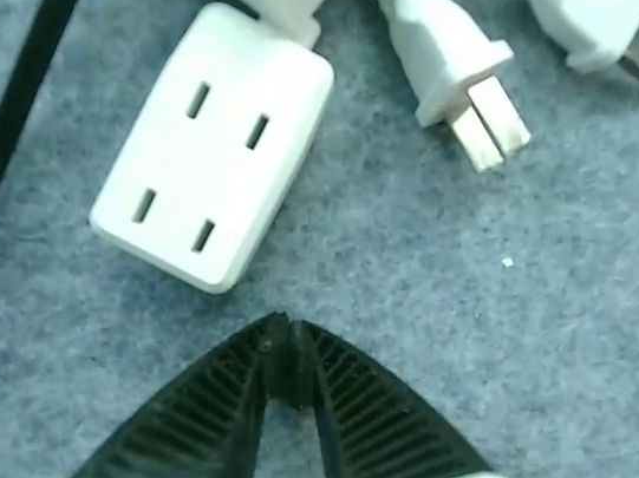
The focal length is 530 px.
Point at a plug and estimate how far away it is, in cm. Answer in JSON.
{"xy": [215, 150], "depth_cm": 10.0}
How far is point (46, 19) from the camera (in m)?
0.12
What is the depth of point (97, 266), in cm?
12.0
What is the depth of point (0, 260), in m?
0.12
